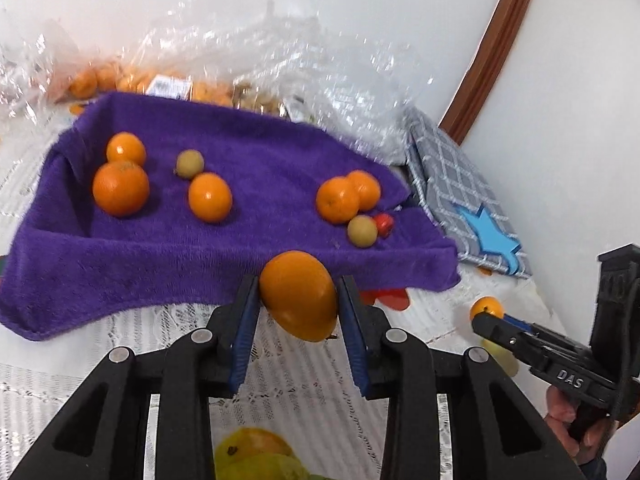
(1) If you guide a person facing the camera toward the purple terry towel at (78, 264) by clock directions, with 12 straight ahead, is it closer to 3 o'clock or 9 o'clock?
Solution: 3 o'clock
(2) If the camera panned right, would the purple terry towel at (78, 264)'s distance from the centre of the view grow?
Solution: Yes
